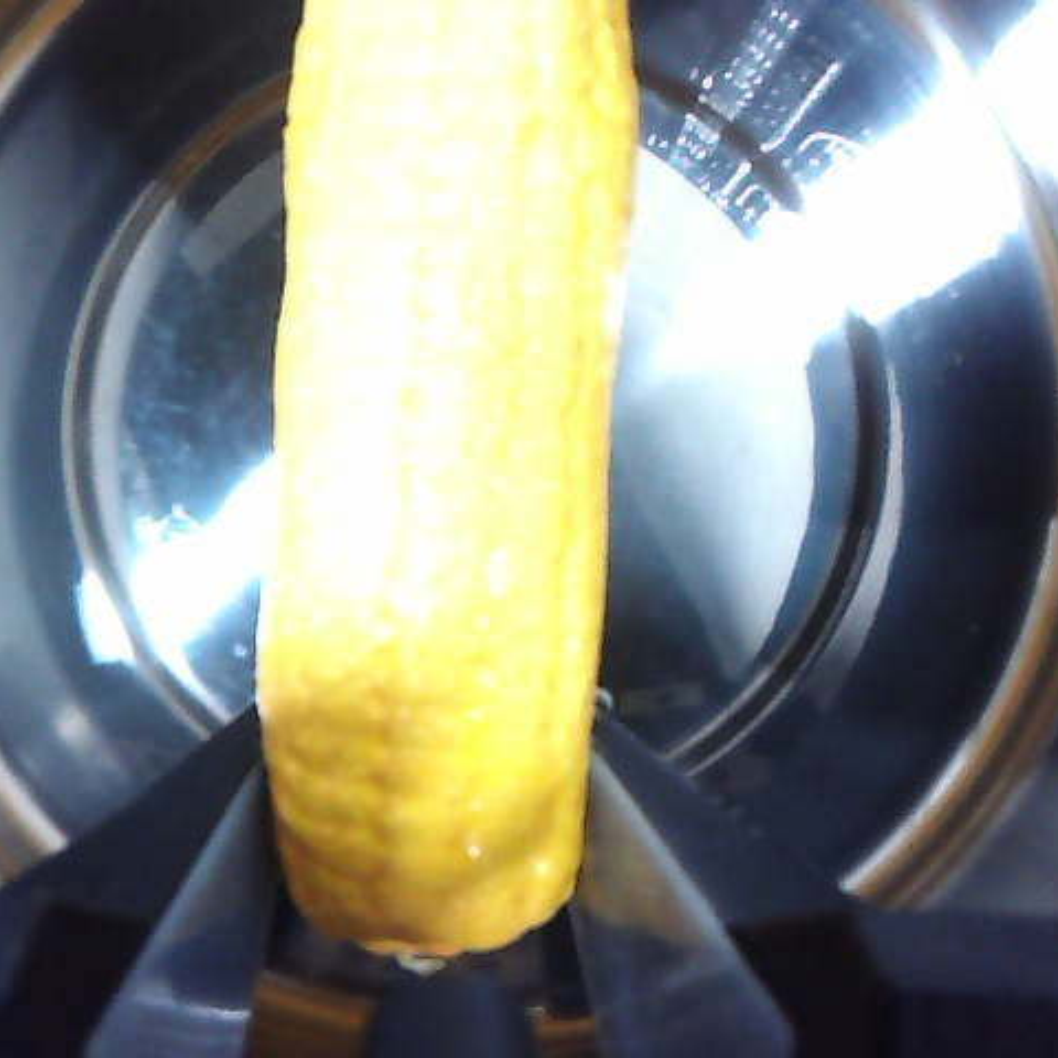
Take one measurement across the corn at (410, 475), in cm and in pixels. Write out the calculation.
Actual span ≈ 3.6 cm
Endpoints: (275, 468), (608, 486)
Apparent span = √((608 − 275)² + (486 − 468)²) = 333 px
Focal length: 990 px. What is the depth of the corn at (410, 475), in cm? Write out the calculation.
Distance = focal length × actual span ÷ apparent span = 990 × 3.6 ÷ 333 = 10.7 cm
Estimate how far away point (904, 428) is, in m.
0.169
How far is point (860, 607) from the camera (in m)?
0.168
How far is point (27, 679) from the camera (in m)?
0.154
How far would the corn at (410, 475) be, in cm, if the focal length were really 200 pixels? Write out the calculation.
Distance = focal length × actual span ÷ apparent span = 200 × 3.6 ÷ 333 = 2.2 cm
